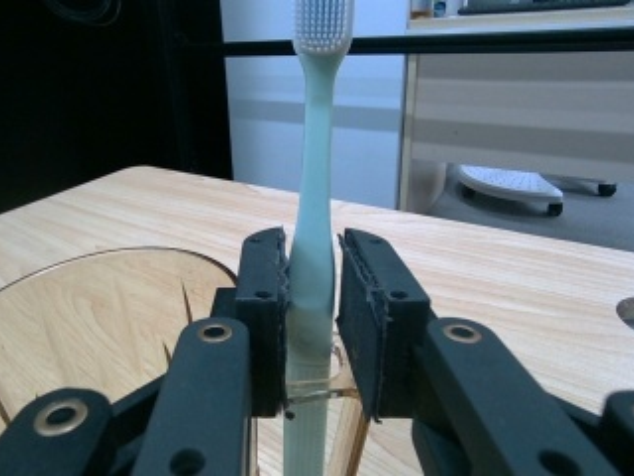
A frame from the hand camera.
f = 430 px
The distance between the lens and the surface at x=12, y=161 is 43.6in.
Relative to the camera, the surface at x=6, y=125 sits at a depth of 42.4in.
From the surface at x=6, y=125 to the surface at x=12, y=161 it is 3.8in.
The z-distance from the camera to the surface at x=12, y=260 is 13.2in.
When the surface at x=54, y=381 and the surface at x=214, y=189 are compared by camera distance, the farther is the surface at x=214, y=189.
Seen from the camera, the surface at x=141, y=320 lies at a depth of 5.7in.
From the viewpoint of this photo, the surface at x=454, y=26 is 46.6in away.
